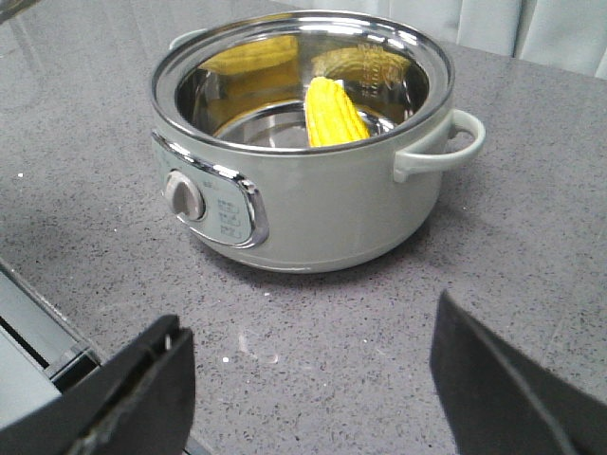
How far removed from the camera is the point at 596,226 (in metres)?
0.420

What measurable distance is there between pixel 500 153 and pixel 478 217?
0.112m

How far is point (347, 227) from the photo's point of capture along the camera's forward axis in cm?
33.5

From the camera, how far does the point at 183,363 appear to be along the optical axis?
108mm

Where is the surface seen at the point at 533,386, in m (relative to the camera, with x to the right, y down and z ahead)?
(0.038, 0.028, 0.077)

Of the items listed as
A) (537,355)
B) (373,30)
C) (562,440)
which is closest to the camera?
(562,440)

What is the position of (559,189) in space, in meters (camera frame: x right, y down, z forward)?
(0.252, -0.027, 0.459)

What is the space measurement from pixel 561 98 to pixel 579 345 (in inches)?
14.46

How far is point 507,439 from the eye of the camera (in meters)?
0.078

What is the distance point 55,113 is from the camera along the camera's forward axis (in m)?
0.608

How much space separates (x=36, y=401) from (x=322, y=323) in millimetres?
205

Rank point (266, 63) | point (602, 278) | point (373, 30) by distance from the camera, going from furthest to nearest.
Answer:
point (266, 63), point (373, 30), point (602, 278)

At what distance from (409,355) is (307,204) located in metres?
0.131

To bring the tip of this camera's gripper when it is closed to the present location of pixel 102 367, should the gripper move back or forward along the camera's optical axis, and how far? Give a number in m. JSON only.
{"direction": "back", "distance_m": 0.028}

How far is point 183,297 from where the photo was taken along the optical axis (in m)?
0.380

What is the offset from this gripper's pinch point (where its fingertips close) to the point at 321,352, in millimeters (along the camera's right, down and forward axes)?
(13, 66, 222)

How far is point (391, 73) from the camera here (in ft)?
1.424

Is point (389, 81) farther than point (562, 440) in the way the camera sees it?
Yes

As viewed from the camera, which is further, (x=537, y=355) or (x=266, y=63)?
(x=266, y=63)

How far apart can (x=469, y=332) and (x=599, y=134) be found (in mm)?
535

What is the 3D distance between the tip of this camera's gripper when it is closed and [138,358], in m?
0.043

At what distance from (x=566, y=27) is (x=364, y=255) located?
0.475 metres

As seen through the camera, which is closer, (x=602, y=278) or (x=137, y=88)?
(x=602, y=278)

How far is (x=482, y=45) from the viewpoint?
68.5 cm

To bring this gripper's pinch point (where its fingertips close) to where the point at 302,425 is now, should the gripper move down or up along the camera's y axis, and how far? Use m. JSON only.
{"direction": "down", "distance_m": 0.102}

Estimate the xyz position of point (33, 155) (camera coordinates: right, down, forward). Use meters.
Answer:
(-0.305, -0.069, 0.538)

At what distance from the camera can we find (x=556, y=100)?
581 millimetres
